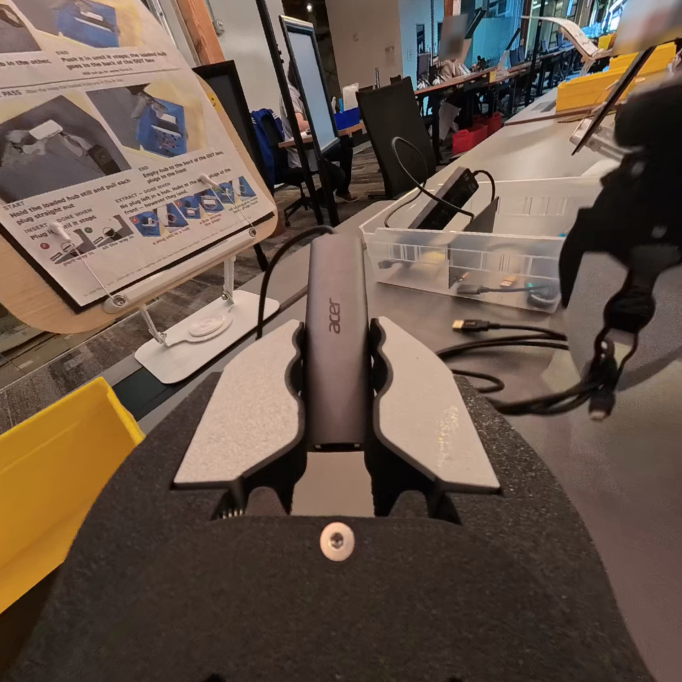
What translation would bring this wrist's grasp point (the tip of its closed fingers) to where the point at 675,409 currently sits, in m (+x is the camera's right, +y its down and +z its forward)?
(0.283, 0.066, 0.098)

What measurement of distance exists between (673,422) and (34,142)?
640 mm

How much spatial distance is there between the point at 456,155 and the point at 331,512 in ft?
16.778

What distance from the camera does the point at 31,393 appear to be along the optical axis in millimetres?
1825

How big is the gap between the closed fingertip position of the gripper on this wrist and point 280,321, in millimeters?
349

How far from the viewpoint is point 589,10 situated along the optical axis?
4478 mm

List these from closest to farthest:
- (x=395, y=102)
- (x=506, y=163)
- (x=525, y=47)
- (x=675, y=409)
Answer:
(x=675, y=409), (x=506, y=163), (x=395, y=102), (x=525, y=47)

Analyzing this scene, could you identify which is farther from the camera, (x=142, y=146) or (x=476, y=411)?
(x=142, y=146)

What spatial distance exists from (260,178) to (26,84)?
0.245 metres

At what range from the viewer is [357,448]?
10.9 cm

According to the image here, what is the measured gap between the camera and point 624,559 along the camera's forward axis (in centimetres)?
18.0

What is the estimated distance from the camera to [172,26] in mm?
3394

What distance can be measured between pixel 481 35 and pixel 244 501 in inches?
292.48

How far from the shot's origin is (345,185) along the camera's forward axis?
11.472 ft

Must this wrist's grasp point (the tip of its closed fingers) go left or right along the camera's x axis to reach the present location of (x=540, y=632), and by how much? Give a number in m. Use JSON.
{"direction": "right", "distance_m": 0.029}

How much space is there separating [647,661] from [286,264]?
2.229ft

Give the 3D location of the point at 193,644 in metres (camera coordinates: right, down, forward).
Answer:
(-0.020, 0.041, 0.039)

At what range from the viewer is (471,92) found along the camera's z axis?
12.788 feet

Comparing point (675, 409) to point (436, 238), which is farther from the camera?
point (436, 238)

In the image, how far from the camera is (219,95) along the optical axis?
0.781m

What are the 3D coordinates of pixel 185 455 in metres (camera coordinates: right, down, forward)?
(-0.036, 0.027, 0.067)

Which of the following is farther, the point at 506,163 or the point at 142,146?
the point at 506,163

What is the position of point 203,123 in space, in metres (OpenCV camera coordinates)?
(-0.187, -0.295, 0.389)

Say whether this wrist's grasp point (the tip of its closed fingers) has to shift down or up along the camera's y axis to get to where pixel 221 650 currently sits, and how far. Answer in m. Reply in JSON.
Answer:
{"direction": "down", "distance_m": 0.050}

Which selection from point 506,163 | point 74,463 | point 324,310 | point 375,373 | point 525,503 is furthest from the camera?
point 506,163

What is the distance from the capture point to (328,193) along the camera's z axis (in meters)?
2.518

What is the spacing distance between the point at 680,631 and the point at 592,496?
0.227 ft
